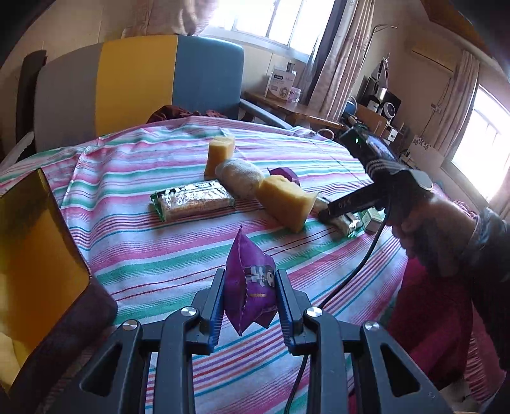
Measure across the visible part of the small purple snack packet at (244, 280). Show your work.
Physical span ~ 2.7 cm
Edges: (224, 281), (274, 279)
Apparent span = sqrt((274 - 224)**2 + (281 - 279)**2) = 50 px
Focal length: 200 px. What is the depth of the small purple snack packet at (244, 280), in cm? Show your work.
Distance = focal length * physical span / apparent span = 200 * 2.7 / 50 = 10.8 cm
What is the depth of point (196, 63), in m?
0.69
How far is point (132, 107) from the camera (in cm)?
65.6
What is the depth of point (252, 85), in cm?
116.6
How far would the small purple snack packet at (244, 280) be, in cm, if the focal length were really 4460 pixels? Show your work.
Distance = focal length * physical span / apparent span = 4460 * 2.7 / 50 = 240.8 cm
